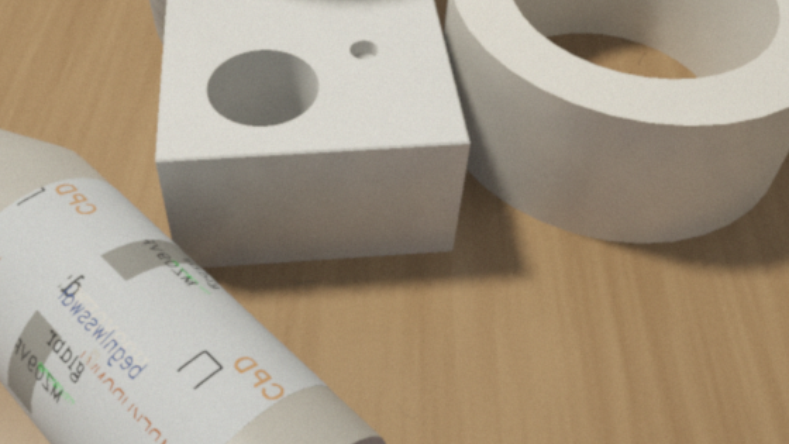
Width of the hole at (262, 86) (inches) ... 1.2 inches
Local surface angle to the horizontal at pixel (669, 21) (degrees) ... 90°
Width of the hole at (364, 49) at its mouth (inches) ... 0.3 inches
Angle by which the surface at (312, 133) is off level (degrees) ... 0°
